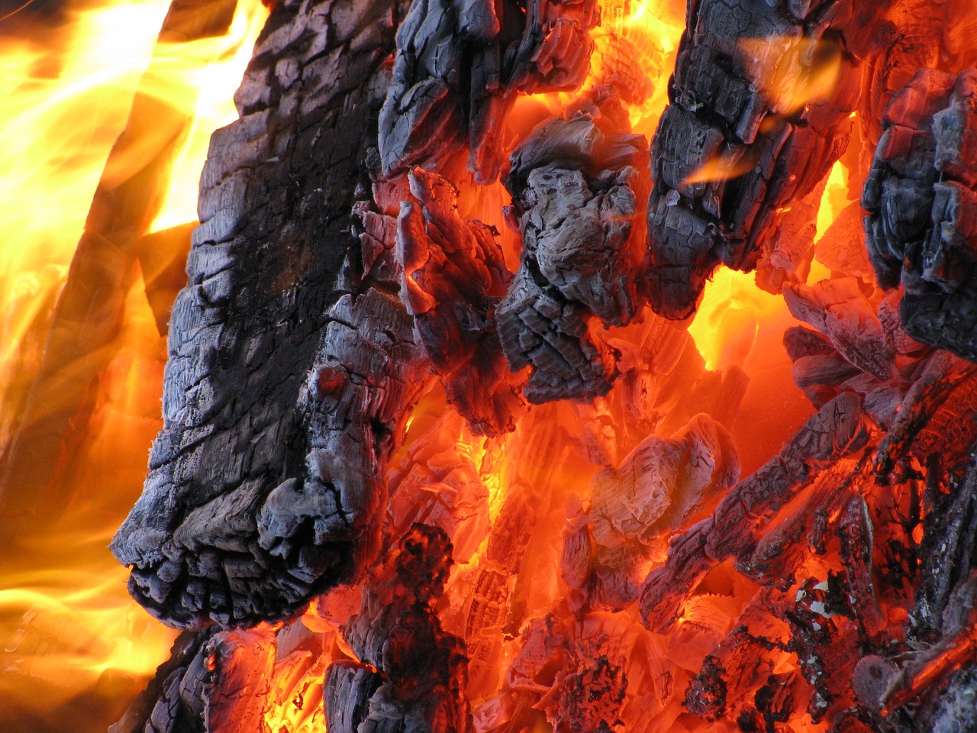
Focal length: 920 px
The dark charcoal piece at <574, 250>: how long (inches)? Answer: 4.7in
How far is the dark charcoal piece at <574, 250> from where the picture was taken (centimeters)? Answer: 35.5cm
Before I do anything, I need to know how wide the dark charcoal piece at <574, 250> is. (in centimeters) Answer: 4.8cm
